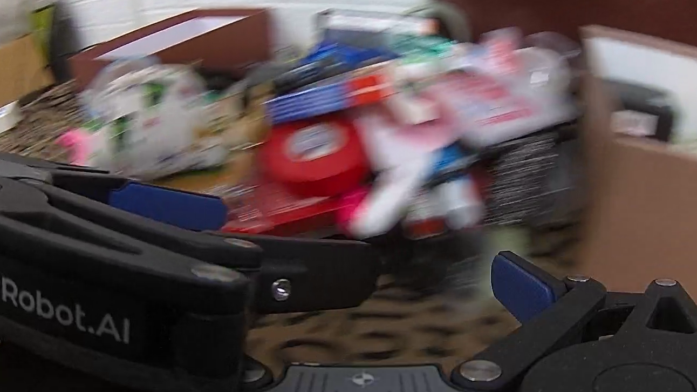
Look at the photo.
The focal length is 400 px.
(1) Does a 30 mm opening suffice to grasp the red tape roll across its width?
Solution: no
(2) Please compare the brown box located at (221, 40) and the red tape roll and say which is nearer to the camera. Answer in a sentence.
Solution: Of the brown box located at (221, 40) and the red tape roll, the lower depth value goes to the red tape roll.
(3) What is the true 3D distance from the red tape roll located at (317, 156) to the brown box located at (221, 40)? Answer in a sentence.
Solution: The real-world distance between the red tape roll located at (317, 156) and the brown box located at (221, 40) is approximately 355 mm.
